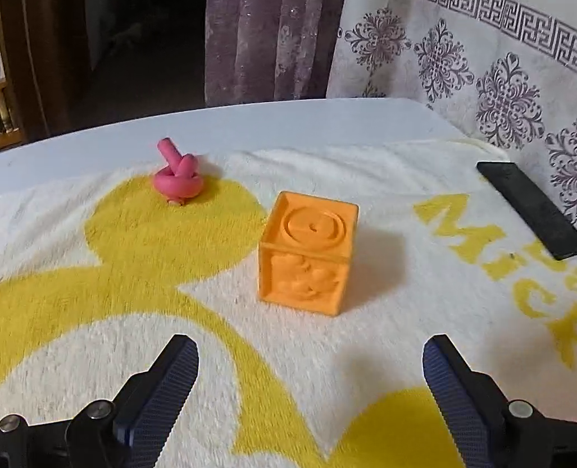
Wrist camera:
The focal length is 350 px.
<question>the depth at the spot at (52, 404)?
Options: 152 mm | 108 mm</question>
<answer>152 mm</answer>
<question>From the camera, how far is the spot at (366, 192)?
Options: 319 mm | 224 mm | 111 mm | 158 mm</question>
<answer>319 mm</answer>
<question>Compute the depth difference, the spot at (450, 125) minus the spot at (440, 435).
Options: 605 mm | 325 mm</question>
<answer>325 mm</answer>
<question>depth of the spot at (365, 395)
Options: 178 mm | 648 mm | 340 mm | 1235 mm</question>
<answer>178 mm</answer>
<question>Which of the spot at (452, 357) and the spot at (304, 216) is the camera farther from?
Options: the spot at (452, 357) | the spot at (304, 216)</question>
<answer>the spot at (304, 216)</answer>
